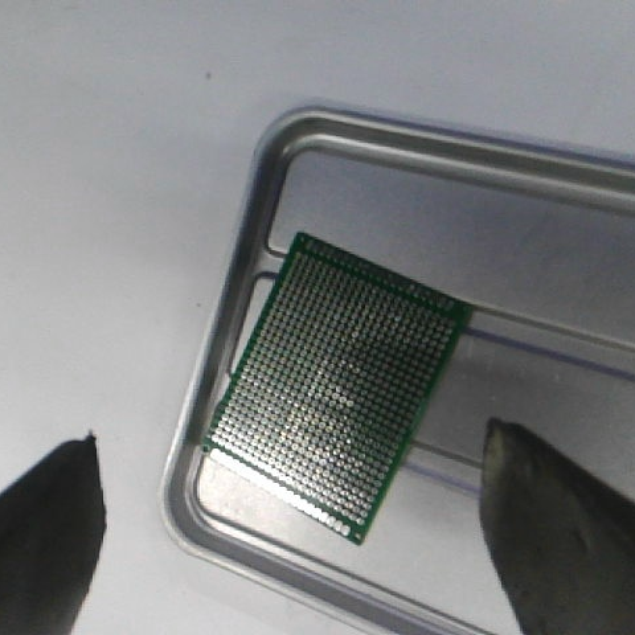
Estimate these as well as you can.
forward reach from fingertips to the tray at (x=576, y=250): 72 mm.
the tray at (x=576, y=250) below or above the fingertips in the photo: Above.
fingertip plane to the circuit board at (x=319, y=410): 73 mm.
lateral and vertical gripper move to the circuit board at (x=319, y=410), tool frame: Right 10 mm, down 28 mm.
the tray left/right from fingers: Right 79 mm.
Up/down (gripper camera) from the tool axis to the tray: Up.
